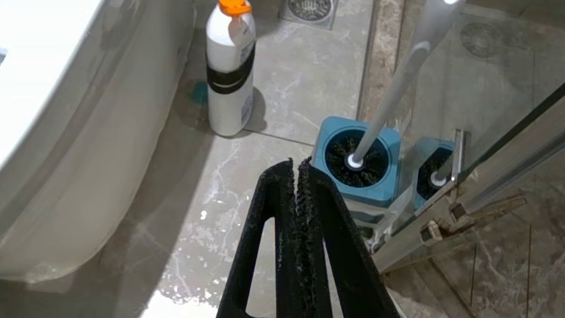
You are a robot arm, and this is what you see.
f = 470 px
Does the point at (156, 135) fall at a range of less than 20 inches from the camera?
Nope.
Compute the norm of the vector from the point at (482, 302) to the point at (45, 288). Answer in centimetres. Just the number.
59.3
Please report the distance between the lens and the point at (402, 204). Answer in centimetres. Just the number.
52.3
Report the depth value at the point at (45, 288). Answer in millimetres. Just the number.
603
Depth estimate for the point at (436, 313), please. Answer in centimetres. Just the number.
61.3
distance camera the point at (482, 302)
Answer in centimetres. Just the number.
64.7
